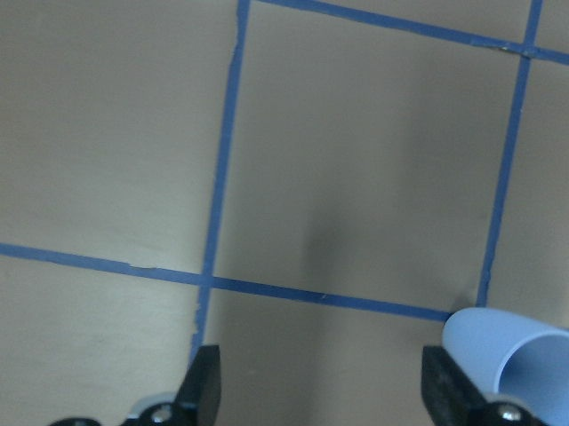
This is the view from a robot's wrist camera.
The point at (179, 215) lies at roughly 0.446 metres from the camera.
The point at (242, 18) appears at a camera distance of 0.430 metres.
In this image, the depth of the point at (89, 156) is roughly 0.436 metres.
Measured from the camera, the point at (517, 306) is 0.459 metres away.
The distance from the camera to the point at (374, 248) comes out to 0.452 metres.
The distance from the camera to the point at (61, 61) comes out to 0.419 metres.
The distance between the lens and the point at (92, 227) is 0.444 metres.
